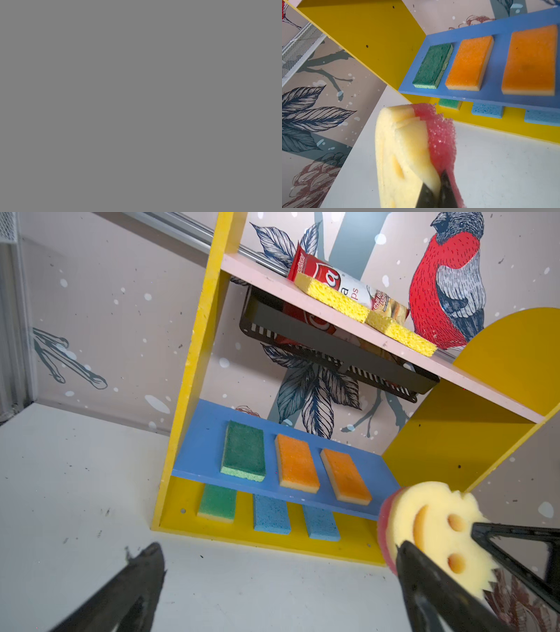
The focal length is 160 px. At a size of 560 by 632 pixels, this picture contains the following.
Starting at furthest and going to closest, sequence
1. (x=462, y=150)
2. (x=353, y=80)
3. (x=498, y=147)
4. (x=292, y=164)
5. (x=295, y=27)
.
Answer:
1. (x=353, y=80)
2. (x=292, y=164)
3. (x=295, y=27)
4. (x=462, y=150)
5. (x=498, y=147)

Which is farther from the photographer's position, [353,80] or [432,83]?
[353,80]

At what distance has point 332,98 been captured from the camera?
2.317ft

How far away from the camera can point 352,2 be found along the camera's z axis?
0.341m

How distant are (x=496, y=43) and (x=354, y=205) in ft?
1.985

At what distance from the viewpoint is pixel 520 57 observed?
0.240 meters

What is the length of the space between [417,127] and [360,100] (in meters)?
0.742

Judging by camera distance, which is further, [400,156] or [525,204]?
[525,204]

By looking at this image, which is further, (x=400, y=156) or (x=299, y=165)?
(x=299, y=165)

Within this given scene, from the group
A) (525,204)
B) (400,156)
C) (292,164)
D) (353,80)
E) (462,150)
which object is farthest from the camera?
(353,80)

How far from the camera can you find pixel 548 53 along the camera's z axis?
0.702 ft

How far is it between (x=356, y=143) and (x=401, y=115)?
2.199ft

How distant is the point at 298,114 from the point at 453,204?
2.385ft

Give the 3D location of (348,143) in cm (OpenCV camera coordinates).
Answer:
(-32.3, 16.2, 77.2)

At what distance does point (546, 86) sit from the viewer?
20.1cm

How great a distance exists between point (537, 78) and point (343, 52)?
0.727 metres

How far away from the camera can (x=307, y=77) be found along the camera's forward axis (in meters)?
0.640

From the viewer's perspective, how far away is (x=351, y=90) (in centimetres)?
75.4

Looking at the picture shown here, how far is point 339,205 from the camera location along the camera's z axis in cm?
59.6

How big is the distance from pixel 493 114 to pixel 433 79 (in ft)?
0.546

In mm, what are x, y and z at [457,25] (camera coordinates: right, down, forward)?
(130, -257, 525)

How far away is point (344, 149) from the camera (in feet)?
2.503

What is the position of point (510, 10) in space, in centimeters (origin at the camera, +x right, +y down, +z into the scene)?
(24.7, -24.4, 39.9)
